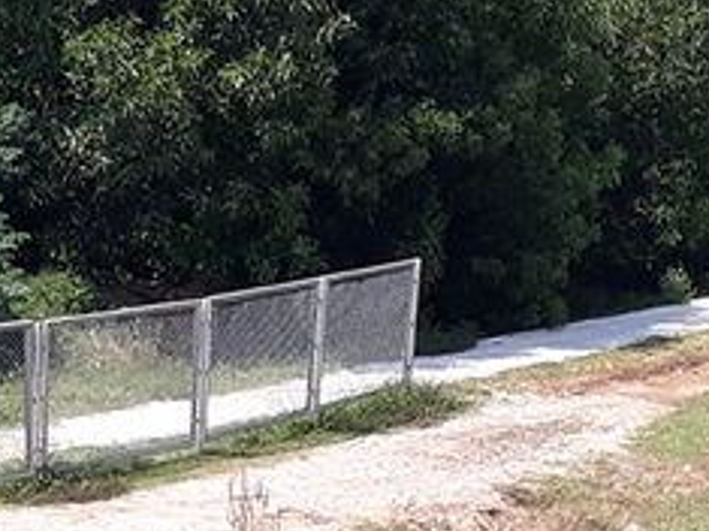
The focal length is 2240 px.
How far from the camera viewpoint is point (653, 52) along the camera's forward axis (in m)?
28.2

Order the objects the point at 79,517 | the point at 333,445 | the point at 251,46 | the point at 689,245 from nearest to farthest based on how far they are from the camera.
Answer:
the point at 79,517 < the point at 333,445 < the point at 251,46 < the point at 689,245

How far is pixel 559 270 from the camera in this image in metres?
25.5

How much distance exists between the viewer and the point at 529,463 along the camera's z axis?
1841cm

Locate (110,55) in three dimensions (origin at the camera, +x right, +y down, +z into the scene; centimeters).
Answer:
(-233, -201, 2157)

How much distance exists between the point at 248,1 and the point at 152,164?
6.11 ft

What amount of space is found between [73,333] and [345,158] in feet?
23.1

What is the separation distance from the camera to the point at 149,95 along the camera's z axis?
2133 centimetres

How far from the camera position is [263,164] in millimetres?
22830

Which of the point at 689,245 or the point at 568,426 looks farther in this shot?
the point at 689,245

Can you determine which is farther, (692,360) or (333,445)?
(692,360)

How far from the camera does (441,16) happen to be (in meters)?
24.1

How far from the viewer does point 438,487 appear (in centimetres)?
1728

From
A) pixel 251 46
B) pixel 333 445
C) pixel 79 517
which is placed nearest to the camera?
pixel 79 517

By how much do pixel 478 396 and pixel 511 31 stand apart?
218 inches

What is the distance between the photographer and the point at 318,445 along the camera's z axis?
61.5ft

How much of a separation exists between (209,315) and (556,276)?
337 inches

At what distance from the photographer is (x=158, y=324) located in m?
17.4

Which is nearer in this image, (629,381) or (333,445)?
(333,445)

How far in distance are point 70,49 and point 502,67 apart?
5.05 meters

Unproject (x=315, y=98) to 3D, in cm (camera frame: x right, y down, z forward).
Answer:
(-39, -169, 2261)

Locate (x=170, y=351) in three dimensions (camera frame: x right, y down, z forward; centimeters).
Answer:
(-143, 67, 1758)

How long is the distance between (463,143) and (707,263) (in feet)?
24.1
